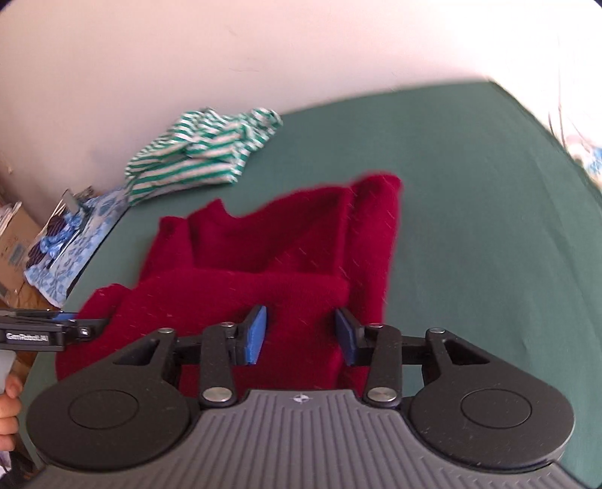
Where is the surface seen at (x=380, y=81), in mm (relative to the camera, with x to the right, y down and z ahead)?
(151, -344, 489)

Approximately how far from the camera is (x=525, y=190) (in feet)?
0.780

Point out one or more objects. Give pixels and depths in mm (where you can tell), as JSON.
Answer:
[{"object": "sweater", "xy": [271, 263]}, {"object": "blue patterned cloth", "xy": [72, 245], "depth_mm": 663}]

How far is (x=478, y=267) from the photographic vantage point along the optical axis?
20.6cm

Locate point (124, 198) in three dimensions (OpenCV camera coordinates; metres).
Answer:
(-0.543, -0.154, 0.701)

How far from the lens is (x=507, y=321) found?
166mm

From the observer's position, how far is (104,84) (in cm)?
56.0

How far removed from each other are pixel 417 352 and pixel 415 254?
16.3cm

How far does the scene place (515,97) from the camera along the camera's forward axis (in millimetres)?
413

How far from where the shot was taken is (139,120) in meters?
0.654

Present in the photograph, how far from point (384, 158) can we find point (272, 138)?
0.897 feet

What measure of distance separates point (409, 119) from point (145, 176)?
0.503 m

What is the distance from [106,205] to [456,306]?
0.970m

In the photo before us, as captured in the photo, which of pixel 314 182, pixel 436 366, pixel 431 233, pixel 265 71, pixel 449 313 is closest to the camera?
pixel 436 366

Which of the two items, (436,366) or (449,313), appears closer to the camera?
(436,366)

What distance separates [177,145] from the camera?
45.6cm

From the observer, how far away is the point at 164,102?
60.4cm

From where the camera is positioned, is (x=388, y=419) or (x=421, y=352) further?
(x=421, y=352)
